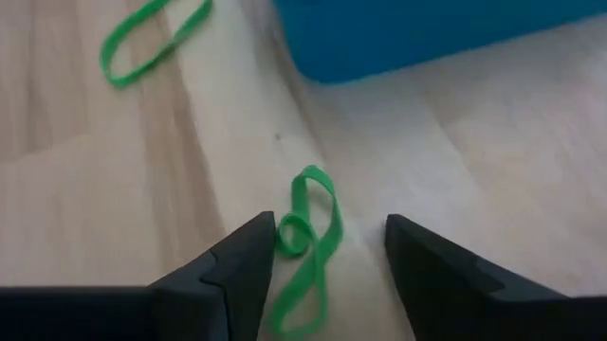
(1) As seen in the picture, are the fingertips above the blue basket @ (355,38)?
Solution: no
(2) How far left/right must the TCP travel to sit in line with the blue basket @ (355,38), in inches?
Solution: 0.3 inches to the right
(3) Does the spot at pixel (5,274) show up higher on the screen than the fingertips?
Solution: no
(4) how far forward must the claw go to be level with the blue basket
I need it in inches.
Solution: about 0.9 inches
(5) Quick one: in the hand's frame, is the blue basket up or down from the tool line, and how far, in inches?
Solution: 2.4 inches up
